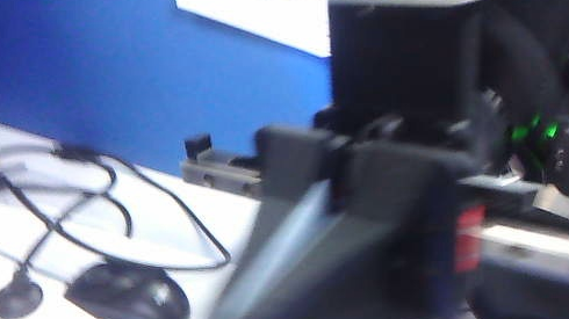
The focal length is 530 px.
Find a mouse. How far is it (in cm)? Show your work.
Pixel: (130, 298)
Opposite edges: (69, 284), (189, 311)
Apparent size = sqrt((189 - 69)**2 + (311 - 284)**2) = 123 px
Real size ~ 10.3 cm
Depth = focal length * real size / apparent size = 530 * 10.3 / 123 = 44.4 cm
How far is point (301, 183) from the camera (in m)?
0.156
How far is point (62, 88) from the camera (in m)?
0.672
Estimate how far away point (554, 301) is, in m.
1.290
